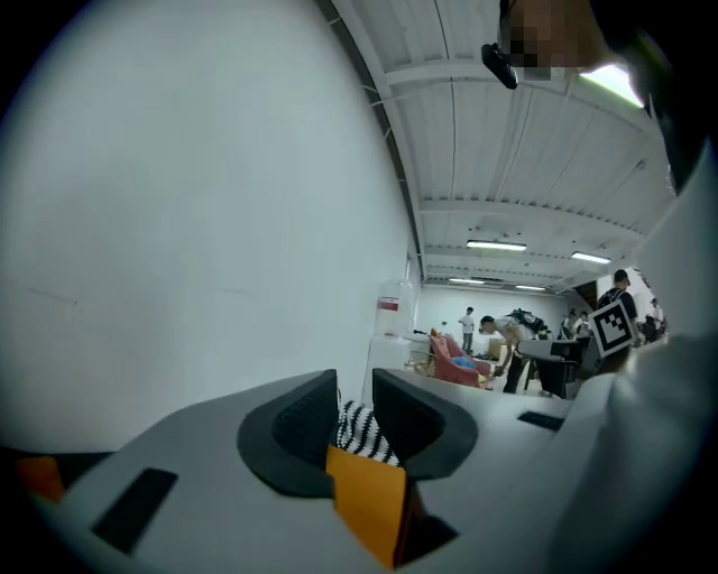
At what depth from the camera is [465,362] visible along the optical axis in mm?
1536

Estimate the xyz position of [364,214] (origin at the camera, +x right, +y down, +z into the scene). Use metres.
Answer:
(0.062, -0.441, 0.973)

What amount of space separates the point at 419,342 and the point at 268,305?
1.812 meters

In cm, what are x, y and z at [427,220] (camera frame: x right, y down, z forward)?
(125.2, -113.0, 259.3)

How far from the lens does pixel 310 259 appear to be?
1.868 ft

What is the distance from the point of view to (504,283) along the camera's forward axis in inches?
156.73

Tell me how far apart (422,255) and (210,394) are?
3925 millimetres

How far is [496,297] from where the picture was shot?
4.134m

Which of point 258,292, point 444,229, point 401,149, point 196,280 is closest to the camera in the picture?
point 196,280

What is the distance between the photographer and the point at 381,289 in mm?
1283

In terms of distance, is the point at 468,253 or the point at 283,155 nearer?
the point at 283,155

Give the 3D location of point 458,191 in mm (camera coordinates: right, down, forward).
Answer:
(1367, -1259, 1820)

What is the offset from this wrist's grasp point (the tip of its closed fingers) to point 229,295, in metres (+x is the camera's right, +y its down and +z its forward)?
(-0.284, -0.035, 0.215)

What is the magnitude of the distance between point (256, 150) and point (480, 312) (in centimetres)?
568.9

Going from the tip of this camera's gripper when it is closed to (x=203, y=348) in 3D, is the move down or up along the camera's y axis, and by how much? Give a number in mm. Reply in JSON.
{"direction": "down", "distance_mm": 73}

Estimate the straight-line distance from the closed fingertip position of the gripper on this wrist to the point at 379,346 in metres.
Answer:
1.123

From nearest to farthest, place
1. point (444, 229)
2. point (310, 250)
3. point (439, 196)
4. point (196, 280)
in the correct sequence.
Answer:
1. point (196, 280)
2. point (310, 250)
3. point (439, 196)
4. point (444, 229)

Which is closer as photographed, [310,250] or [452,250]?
[310,250]

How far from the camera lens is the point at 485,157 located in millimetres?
1218

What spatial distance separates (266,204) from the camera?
0.389m

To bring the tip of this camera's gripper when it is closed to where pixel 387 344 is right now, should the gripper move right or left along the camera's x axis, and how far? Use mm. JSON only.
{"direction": "right", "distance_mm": 230}

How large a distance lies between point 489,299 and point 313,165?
18.477ft

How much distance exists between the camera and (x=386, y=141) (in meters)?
1.328

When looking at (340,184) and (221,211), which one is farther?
(340,184)

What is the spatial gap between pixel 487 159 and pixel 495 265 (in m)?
3.173

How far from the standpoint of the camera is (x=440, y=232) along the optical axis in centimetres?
289.1

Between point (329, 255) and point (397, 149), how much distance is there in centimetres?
155.5
